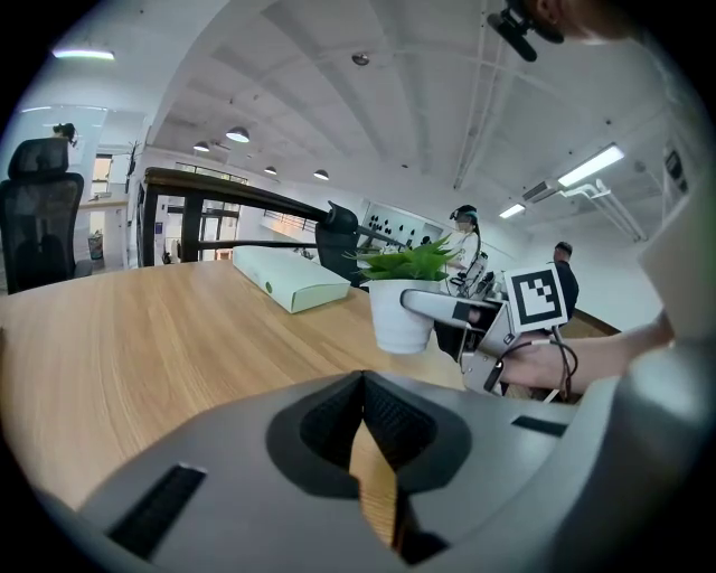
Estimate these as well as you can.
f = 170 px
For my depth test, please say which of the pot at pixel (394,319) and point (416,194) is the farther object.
Point (416,194)

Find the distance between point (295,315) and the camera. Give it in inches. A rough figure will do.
Roughly 15in

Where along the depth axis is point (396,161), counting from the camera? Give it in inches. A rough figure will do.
Roughly 179in

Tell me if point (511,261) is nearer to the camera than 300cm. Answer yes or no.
No

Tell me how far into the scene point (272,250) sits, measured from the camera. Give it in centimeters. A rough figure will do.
Roughly 56cm

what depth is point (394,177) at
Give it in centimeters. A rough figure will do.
Roughly 491cm

